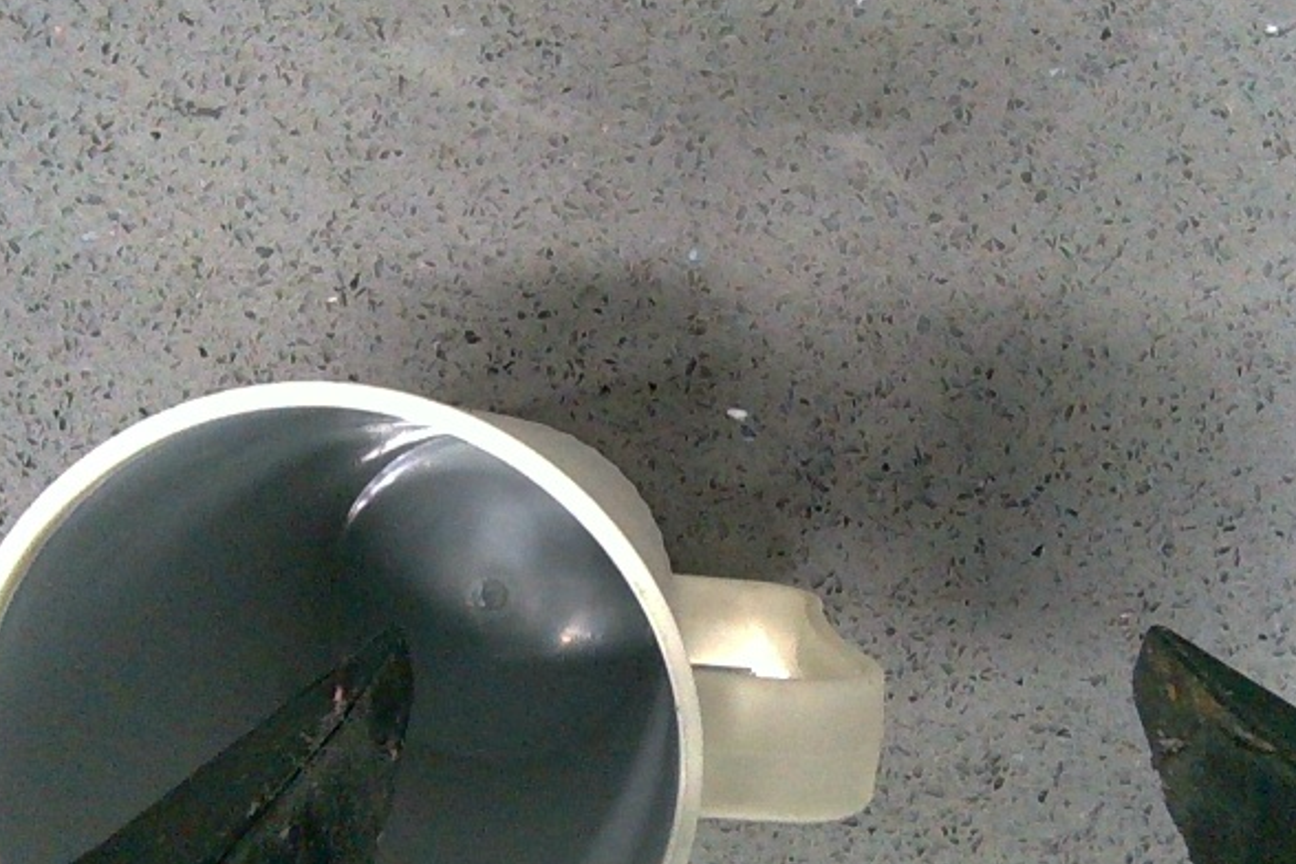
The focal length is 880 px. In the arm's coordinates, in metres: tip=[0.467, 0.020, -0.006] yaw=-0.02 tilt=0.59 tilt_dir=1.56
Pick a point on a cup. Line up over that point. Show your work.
Cup: pixel (611, 699)
Going straight down, the gripper lands at: (739, 622)
Gap right in the picture: about -0.023 m
Gap up in the picture: about -0.024 m
Picture right, in the arm's axes = (cos(yaw), sin(yaw)) = (cos(-0.02), sin(-0.02)) = (1.000, -0.020)
Picture up, in the arm's axes = (-sin(yaw), cos(yaw)) = (0.020, 1.000)
Move = gap right * picture right + gap up * picture up = -0.023 * (1.000, -0.020) + (-0.024) * (0.020, 1.000) = (-0.023, -0.024) m
Goal = tip + move = (0.467, 0.020) + (-0.023, -0.024) = (0.444, -0.004) m
Length of the move = sqrt((-0.023)^2 + (-0.024)^2) = 0.033 m
Already lined up (within 0.02 m)? 0.033 >= 0.02, so no
